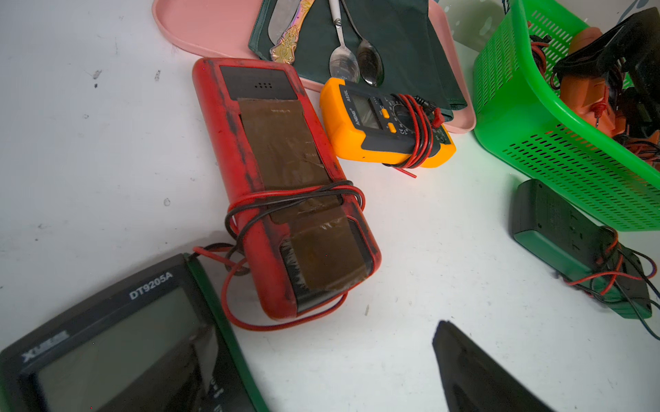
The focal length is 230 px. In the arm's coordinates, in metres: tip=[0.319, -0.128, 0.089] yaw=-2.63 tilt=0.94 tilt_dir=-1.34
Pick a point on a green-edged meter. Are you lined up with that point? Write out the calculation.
Green-edged meter: at (117, 338)
Going straight down, the gripper lands at: (294, 325)
Offset right in the picture ≈ -0.088 m
Offset up in the picture ≈ -0.004 m
Picture right, in the arm's axes = (cos(yaw), sin(yaw)) = (cos(-2.63), sin(-2.63)) = (-0.872, -0.490)
Picture up, in the arm's axes = (-sin(yaw), cos(yaw)) = (0.490, -0.872)
Move = offset right · picture right + offset up · picture up = -0.088 · (-0.872, -0.490) + (-0.004) · (0.490, -0.872) = (0.075, 0.047) m
Goal = tip + move = (0.319, -0.128) + (0.075, 0.047) = (0.394, -0.081) m
Length of the move = √(0.075² + 0.047²) = 0.089 m
Lined up (within 0.02 m)? 0.089 ≥ 0.02, so no
